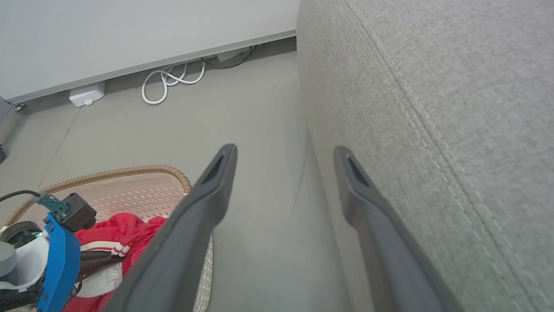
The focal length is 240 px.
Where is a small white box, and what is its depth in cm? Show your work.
Pixel: (86, 96)
Edges: (70, 100), (104, 90)
Size in the image = √((104 − 70)² + (100 − 90)²) = 35 px
True size ≈ 10.2 cm
Distance = focal length × true size ÷ size in the image = 240 × 10.2 ÷ 35 = 69.9 cm
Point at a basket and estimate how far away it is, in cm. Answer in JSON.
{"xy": [120, 187], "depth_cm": 37.8}
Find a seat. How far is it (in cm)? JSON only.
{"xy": [468, 112], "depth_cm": 11.6}
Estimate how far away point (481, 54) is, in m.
0.127
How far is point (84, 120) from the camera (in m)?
0.684
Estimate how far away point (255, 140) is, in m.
0.563
